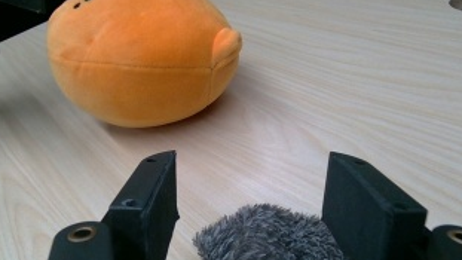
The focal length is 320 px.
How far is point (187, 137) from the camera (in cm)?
26.2
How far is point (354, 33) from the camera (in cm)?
33.0
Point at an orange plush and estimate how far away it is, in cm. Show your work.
Location: (144, 43)
Edges: (48, 53), (238, 53)
Size in the image = 238 - 48 = 190 px
Actual size ≈ 13.4 cm
Depth = focal length × actual size / size in the image = 320 × 13.4 / 190 = 22.6 cm
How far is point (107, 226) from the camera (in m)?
0.070
